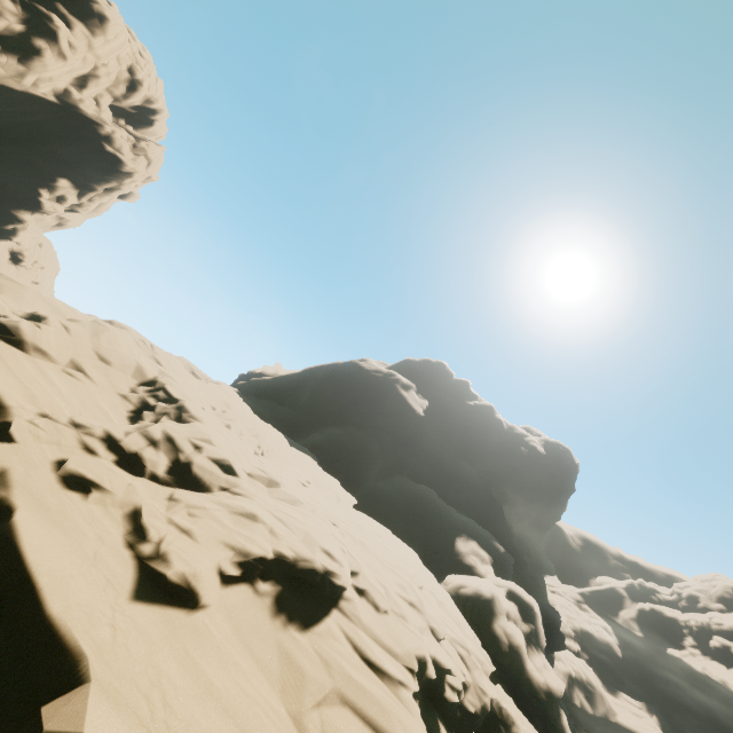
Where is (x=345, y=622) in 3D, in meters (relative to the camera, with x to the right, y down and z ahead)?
(-0.57, 6.85, 9.80)

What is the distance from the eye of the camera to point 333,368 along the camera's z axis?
52344 mm

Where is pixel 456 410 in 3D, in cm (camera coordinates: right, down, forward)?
(1420, 696, 5788)

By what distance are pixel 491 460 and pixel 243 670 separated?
1976 inches

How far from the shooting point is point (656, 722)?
42.7m

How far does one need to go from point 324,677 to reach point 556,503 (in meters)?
52.7

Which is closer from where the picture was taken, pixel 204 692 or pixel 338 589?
pixel 204 692

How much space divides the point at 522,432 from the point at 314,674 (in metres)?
57.3

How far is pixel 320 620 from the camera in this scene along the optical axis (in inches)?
368

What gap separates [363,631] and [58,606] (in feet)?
23.7

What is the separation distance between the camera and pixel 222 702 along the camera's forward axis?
620cm

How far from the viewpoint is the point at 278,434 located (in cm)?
2839

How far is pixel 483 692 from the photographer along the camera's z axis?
14.3 meters

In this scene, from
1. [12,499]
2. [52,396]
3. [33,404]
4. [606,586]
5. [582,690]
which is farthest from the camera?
[606,586]

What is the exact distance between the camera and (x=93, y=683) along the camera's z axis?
16.7 feet

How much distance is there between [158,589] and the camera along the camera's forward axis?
7395 millimetres

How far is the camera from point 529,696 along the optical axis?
70.4ft

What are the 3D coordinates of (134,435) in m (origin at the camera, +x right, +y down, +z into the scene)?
(-6.92, 2.07, 10.93)

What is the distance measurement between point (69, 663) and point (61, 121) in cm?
6119

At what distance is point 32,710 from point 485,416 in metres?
58.7

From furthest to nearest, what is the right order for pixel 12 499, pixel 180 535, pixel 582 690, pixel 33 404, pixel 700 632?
pixel 700 632 → pixel 582 690 → pixel 33 404 → pixel 180 535 → pixel 12 499

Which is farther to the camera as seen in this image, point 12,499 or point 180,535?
point 180,535

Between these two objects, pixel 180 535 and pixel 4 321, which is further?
pixel 4 321
